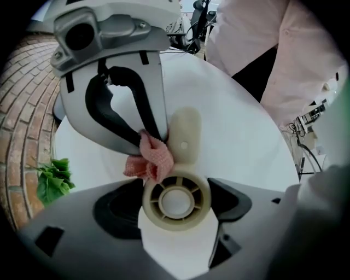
distance from camera to the fan at 183,156? Use centimetres.
Close to 8.8 cm.
Okay, how far behind point 187,98 does point 193,64 sit? Use centimetres.
Something like 2.9 cm.
Let me check the distance from the fan at 183,156 to point 222,177. Use centimetres.
About 7.5 cm.
In the actual world, point 187,98 is how far from point 179,184? Use centimetres.
Straight line: 13.6 cm.
From the camera, how far is point 177,131? Use centimetres.
Roughly 9.4 cm.
